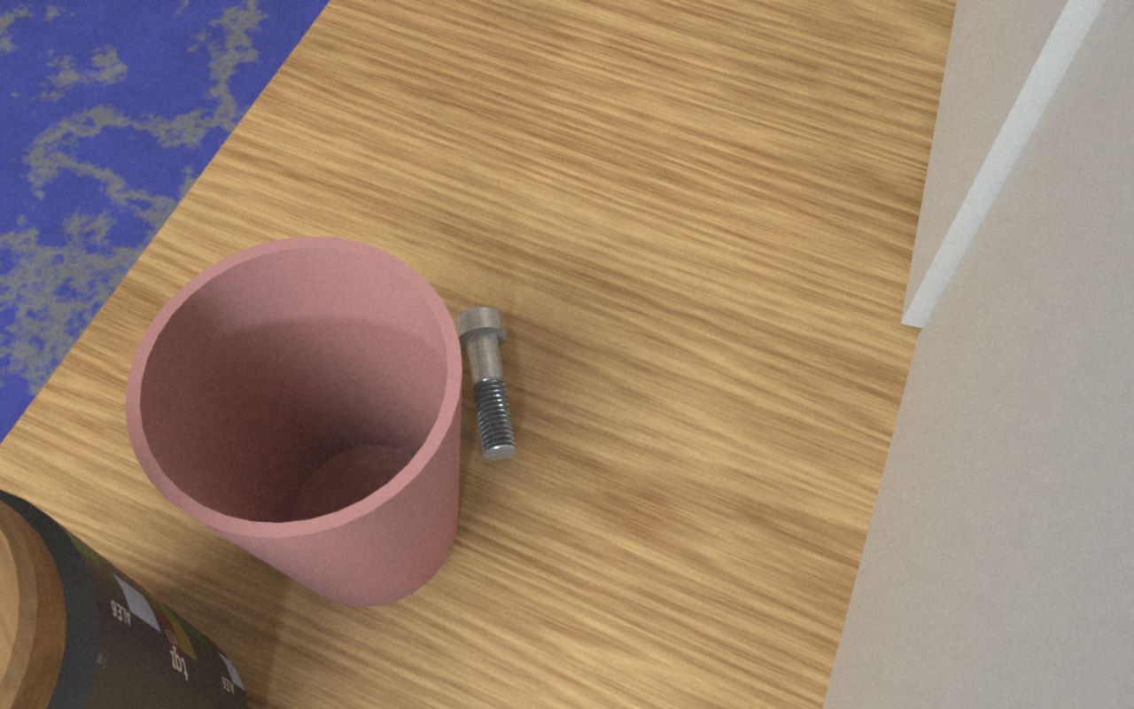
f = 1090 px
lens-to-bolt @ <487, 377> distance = 31.7 centimetres
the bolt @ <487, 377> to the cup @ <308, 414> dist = 5.2 centimetres
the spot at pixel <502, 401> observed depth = 31.6 centimetres
